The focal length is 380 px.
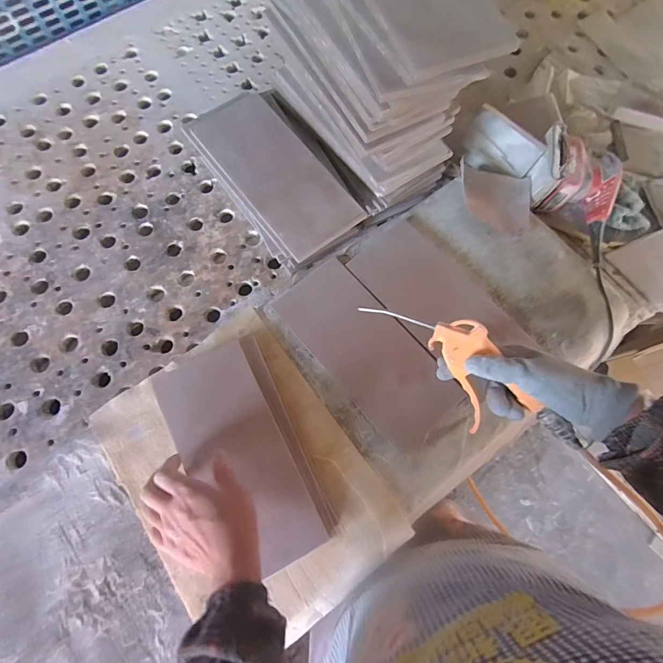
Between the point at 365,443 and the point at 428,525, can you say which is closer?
the point at 365,443

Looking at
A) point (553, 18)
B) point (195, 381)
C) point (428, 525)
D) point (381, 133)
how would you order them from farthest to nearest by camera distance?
point (553, 18), point (428, 525), point (195, 381), point (381, 133)

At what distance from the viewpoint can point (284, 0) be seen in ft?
1.586

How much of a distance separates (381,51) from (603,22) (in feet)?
2.512

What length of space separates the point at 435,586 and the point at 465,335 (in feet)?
0.820

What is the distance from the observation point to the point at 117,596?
461mm

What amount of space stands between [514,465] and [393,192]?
1062 mm

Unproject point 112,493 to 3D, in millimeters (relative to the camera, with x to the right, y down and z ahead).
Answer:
(-282, 208, 489)

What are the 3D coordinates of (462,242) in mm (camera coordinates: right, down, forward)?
(207, -140, 597)

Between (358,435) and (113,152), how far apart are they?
655mm

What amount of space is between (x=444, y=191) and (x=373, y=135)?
8.90 inches

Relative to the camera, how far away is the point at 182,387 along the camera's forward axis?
0.502 meters

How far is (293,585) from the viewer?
45.7cm

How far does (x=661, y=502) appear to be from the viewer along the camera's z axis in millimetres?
327

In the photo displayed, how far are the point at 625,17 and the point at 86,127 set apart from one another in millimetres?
1148

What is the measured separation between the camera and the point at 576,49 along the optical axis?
0.804 metres

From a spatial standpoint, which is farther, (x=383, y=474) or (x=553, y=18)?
(x=553, y=18)

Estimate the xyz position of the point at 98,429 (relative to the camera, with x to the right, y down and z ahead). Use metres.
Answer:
(-0.311, 0.131, 0.505)

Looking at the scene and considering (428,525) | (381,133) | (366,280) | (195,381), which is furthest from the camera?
(428,525)

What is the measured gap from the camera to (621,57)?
0.788m

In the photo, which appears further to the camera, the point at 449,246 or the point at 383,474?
the point at 449,246

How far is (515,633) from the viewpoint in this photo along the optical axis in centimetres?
23.6

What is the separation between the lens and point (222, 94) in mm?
730
